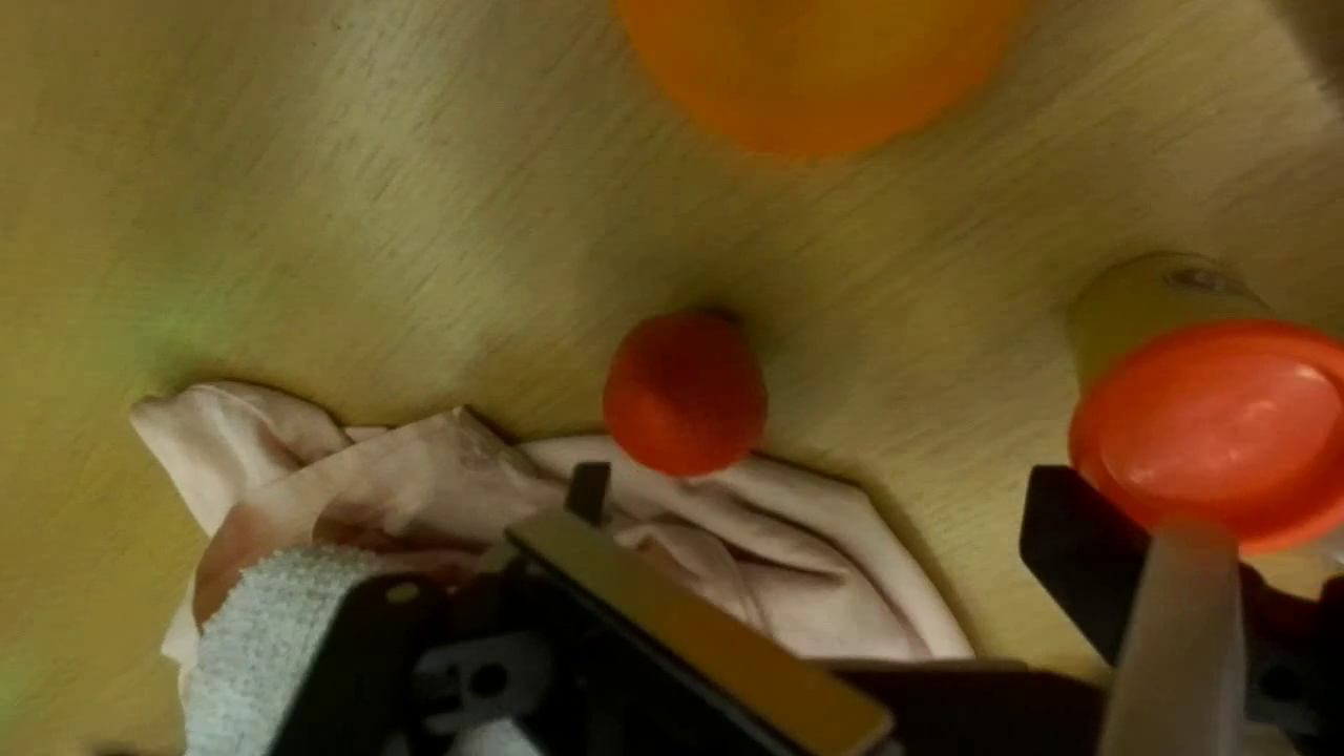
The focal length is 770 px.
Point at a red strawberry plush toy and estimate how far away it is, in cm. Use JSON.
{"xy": [685, 394], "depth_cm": 18.6}
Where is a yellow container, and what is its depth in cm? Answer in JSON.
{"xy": [1208, 431], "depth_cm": 14.6}
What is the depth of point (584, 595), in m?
0.10
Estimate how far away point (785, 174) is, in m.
0.19
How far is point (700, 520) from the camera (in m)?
0.24
